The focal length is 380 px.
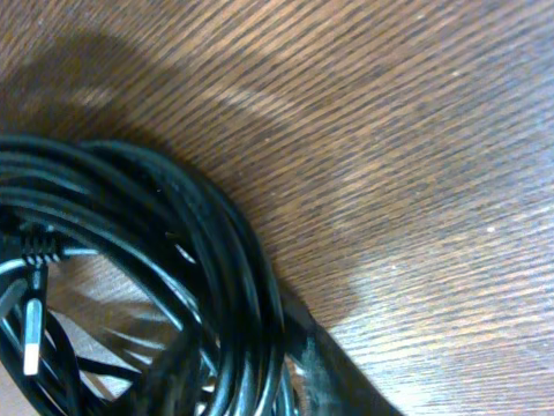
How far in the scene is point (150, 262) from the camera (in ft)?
0.335

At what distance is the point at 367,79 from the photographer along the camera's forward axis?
85mm

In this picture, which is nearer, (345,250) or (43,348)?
(345,250)

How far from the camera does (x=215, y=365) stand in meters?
0.106

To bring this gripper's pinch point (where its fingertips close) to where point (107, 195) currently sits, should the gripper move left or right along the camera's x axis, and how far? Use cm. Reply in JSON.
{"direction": "left", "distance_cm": 4.1}

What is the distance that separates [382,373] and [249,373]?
48 millimetres

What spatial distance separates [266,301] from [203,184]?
0.121 ft

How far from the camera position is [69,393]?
0.140 meters

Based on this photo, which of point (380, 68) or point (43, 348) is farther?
point (43, 348)

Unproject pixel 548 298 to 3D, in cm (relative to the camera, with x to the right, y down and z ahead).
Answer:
(6.8, 2.3, 9.7)

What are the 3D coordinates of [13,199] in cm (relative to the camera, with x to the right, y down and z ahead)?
(-7.7, -0.3, 10.5)

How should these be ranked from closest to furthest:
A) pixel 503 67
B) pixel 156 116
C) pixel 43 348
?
pixel 503 67 < pixel 156 116 < pixel 43 348

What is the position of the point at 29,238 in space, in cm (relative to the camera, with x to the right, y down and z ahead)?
(-7.7, 0.9, 11.1)

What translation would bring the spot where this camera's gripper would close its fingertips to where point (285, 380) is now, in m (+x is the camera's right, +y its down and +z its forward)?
(0.008, 0.021, 0.027)

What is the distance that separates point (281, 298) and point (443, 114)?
0.067m

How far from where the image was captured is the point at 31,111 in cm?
11.5

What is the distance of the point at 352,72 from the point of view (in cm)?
8.5

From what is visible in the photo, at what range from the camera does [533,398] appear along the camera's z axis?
0.368 ft

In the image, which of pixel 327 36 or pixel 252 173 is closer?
pixel 327 36

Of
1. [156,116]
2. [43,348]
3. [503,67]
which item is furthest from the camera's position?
[43,348]

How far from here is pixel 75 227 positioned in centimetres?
10.3

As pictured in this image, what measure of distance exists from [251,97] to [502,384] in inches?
4.31

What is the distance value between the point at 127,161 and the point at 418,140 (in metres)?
0.075

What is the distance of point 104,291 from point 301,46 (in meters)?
0.119

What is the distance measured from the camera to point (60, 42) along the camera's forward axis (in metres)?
0.101

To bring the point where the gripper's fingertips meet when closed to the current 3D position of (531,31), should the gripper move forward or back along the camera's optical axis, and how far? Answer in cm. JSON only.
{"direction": "back", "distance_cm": 2.1}

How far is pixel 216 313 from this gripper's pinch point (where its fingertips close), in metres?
0.014
